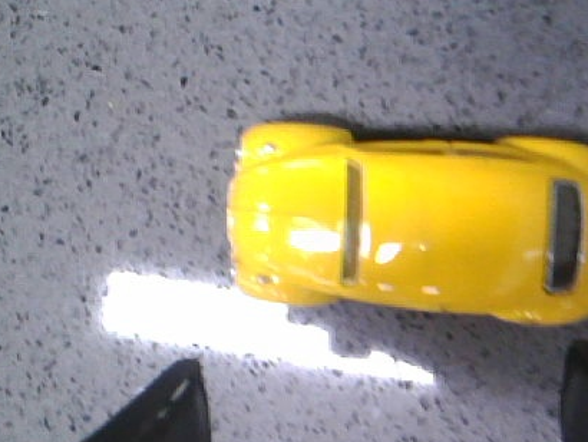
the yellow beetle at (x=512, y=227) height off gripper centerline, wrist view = 0.4in up.
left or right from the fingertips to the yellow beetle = Right.
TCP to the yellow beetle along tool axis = 2.1in.
